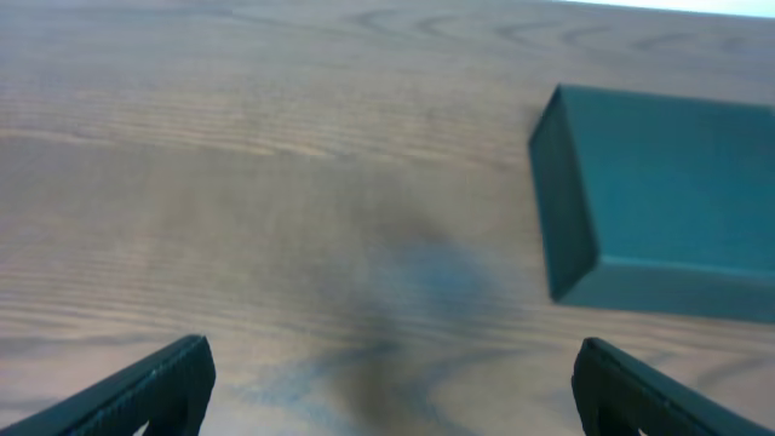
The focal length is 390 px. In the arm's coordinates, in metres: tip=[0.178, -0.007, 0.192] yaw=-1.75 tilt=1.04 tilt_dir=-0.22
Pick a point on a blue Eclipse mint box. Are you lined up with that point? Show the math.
Blue Eclipse mint box: at (652, 162)
Where the gripper would land if lowered straight down: (365, 434)
Gap right in the image ≈ 0.211 m
Gap up in the image ≈ 0.180 m
Image right, in the arm's axes = (cos(yaw), sin(yaw)) = (cos(-1.75), sin(-1.75)) = (-0.178, -0.984)
Image up, in the arm's axes = (-sin(yaw), cos(yaw)) = (0.984, -0.178)
Move = gap right × image right + gap up × image up = 0.211 × (-0.178, -0.984) + 0.180 × (0.984, -0.178) = (0.140, -0.240) m
Target = tip + move = (0.178, -0.007) + (0.140, -0.240) = (0.318, -0.247) m
Distance to move = √(0.140² + (-0.240)²) = 0.278 m
Lined up (within 0.02 m)? 0.278 ≥ 0.02, so no
